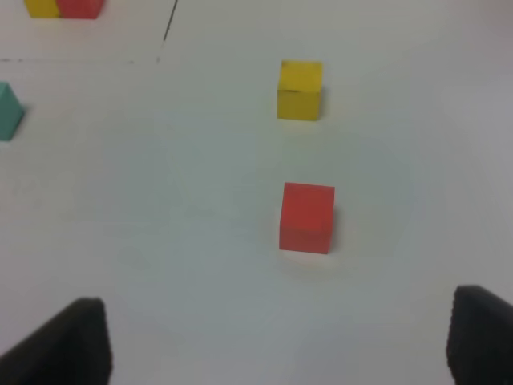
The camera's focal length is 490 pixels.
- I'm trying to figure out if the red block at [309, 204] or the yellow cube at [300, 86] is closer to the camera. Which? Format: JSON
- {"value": "red block"}
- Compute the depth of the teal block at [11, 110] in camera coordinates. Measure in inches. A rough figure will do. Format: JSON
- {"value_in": 19}
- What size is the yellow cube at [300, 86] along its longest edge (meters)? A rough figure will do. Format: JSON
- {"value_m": 0.06}
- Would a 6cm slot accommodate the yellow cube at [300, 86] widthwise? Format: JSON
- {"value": true}
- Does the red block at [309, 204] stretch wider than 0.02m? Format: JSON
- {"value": true}
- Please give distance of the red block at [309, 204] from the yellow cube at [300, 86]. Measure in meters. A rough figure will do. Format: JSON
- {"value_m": 0.13}
